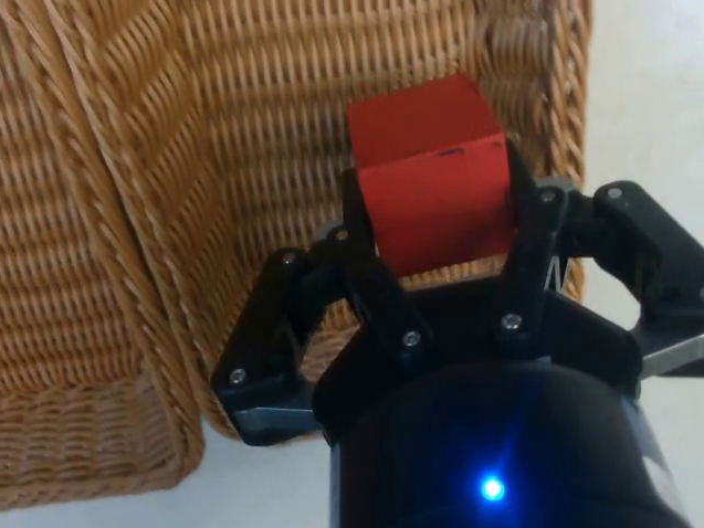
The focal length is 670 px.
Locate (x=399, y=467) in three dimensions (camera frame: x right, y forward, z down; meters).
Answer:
(0.008, 0.110, 0.033)

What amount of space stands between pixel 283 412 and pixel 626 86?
0.813 feet

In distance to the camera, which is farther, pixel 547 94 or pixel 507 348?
pixel 547 94

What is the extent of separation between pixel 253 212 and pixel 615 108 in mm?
181

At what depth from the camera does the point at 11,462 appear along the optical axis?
1.233 feet

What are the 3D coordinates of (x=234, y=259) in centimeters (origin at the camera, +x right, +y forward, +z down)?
(-5.9, 33.8, -0.2)

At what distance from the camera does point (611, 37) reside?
1.004 ft

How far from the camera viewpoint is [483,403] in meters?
0.113

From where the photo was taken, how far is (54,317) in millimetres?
367

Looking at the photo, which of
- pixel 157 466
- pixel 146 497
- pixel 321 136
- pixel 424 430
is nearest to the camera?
pixel 424 430

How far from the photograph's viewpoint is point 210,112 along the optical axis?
30.7cm

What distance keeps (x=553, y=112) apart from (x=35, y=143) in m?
0.230

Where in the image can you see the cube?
(430, 164)

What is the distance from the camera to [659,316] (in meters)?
0.146

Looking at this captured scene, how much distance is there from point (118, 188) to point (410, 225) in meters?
0.122

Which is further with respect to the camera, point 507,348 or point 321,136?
point 321,136

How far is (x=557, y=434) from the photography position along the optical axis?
107 millimetres

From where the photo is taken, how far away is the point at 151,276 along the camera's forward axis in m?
0.291
